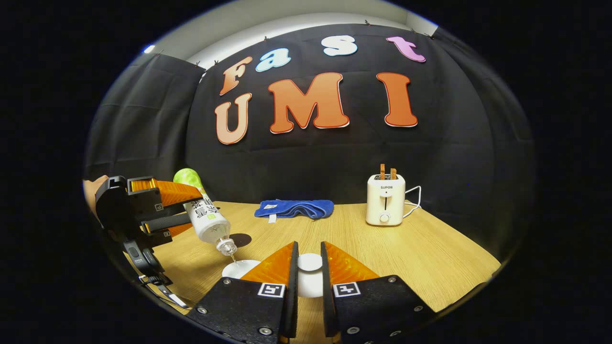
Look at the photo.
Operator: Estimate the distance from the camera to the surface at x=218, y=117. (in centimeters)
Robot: 74.5 centimetres
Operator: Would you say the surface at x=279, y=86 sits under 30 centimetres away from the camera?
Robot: no
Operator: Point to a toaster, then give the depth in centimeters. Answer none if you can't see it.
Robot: x=386, y=199, 36.3 centimetres
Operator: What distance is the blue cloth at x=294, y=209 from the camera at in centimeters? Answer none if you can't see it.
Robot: 57.0 centimetres
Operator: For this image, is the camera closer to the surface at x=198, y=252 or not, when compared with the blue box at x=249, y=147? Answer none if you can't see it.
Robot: none
